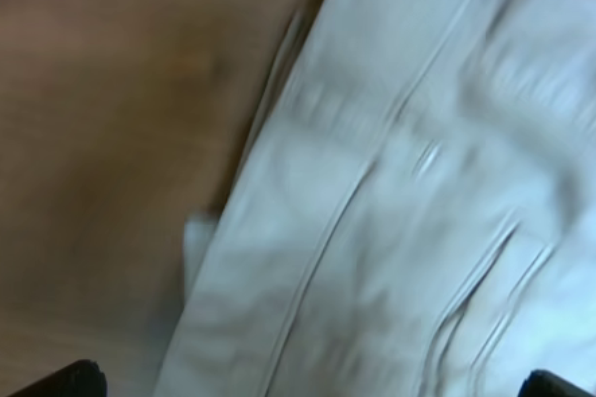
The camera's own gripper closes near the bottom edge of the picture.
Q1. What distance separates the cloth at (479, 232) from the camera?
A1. I'd estimate 19.2 centimetres.

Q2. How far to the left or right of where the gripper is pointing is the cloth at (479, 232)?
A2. Estimate: 7.3 centimetres to the right.

